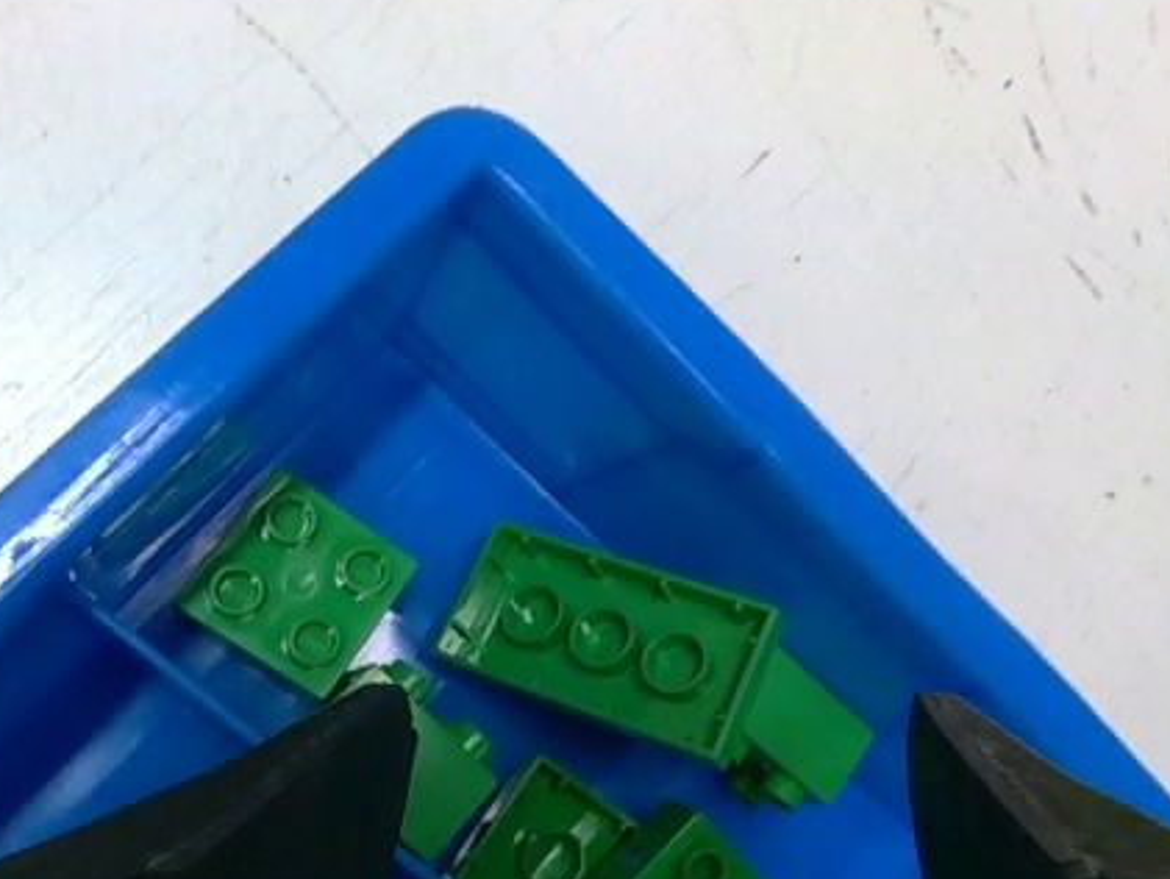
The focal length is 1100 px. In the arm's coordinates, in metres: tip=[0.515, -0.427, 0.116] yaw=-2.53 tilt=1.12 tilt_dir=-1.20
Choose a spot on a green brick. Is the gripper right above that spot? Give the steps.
Green brick: at (654, 652)
Where the gripper would land: (489, 739)
Gap right in the picture ≈ 0.023 m
Gap up in the picture ≈ 0.016 m
Picture right, in the arm's axes = (cos(yaw), sin(yaw)) = (cos(-2.53), sin(-2.53)) = (-0.819, -0.574)
Picture up, in the arm's axes = (-sin(yaw), cos(yaw)) = (0.574, -0.819)
Move = gap right * picture right + gap up * picture up = 0.023 * (-0.819, -0.574) + 0.016 * (0.574, -0.819) = (-0.010, -0.026) m
Goal = tip + move = (0.515, -0.427) + (-0.010, -0.026) = (0.505, -0.453) m
Length of the move = sqrt((-0.010)^2 + (-0.026)^2) = 0.028 m
Lined up (within 0.02 m)? 0.028 >= 0.02, so no
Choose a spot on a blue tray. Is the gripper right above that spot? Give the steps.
Blue tray: at (465, 351)
Where the gripper would land: (489, 739)
Gap right in the picture ≈ -0.014 m
Gap up in the picture ≈ 0.072 m
Picture right, in the arm's axes = (cos(yaw), sin(yaw)) = (cos(-2.53), sin(-2.53)) = (-0.819, -0.574)
Picture up, in the arm's axes = (-sin(yaw), cos(yaw)) = (0.574, -0.819)
Move = gap right * picture right + gap up * picture up = -0.014 * (-0.819, -0.574) + 0.072 * (0.574, -0.819) = (0.053, -0.051) m
Goal = tip + move = (0.515, -0.427) + (0.053, -0.051) = (0.568, -0.478) m
Length of the move = sqrt(0.053^2 + (-0.051)^2) = 0.074 m
Lined up (within 0.02 m)? 0.074 >= 0.02, so no
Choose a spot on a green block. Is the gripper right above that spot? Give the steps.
Green block: at (298, 582)
Where the gripper would land: (489, 739)
Gap right in the picture ≈ -0.041 m
Gap up in the picture ≈ 0.026 m
Picture right, in the arm's axes = (cos(yaw), sin(yaw)) = (cos(-2.53), sin(-2.53)) = (-0.819, -0.574)
Picture up, in the arm's axes = (-sin(yaw), cos(yaw)) = (0.574, -0.819)
Move = gap right * picture right + gap up * picture up = -0.041 * (-0.819, -0.574) + 0.026 * (0.574, -0.819) = (0.049, 0.002) m
Goal = tip + move = (0.515, -0.427) + (0.049, 0.002) = (0.564, -0.425) m
Length of the move = sqrt(0.049^2 + 0.002^2) = 0.049 m
Lined up (within 0.02 m)? 0.049 >= 0.02, so no
